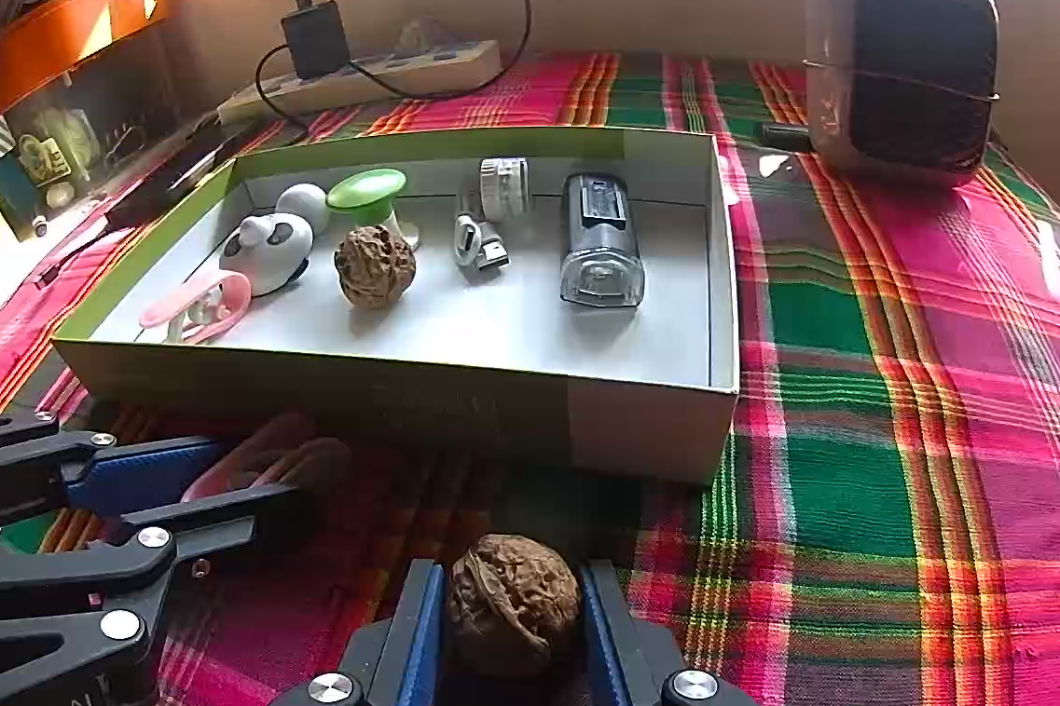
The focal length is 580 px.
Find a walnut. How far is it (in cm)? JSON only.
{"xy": [516, 597], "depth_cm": 10.6}
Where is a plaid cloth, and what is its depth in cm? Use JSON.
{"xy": [966, 517], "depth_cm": 12.1}
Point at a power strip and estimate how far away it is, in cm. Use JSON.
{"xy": [453, 67], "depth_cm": 36.8}
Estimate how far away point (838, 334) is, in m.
0.171
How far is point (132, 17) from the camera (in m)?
0.366
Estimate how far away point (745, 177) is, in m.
0.247
